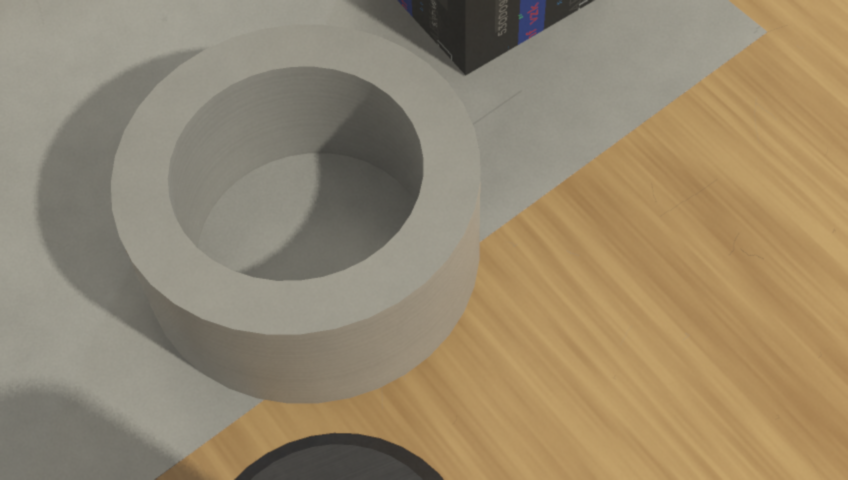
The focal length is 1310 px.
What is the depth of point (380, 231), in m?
0.431
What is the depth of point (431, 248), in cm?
37.2
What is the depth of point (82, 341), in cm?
41.4
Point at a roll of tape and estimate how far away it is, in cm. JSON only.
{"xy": [264, 123], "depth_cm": 42.7}
